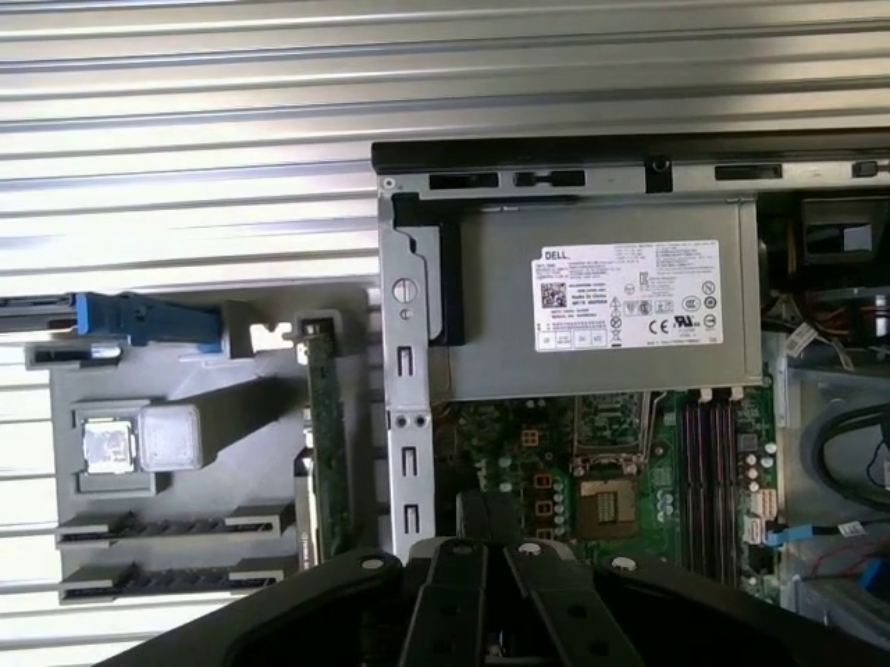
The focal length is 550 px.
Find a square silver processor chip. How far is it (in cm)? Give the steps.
Location: (109, 443)
Edges: (108, 420), (108, 473)
Apparent size = 473 - 420 = 53 px
Physical size ~ 3.5 cm
Depth = focal length * physical size / apparent size = 550 * 3.5 / 53 = 36.3 cm
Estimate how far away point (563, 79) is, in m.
0.376
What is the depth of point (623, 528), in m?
0.368
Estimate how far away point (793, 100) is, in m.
0.376
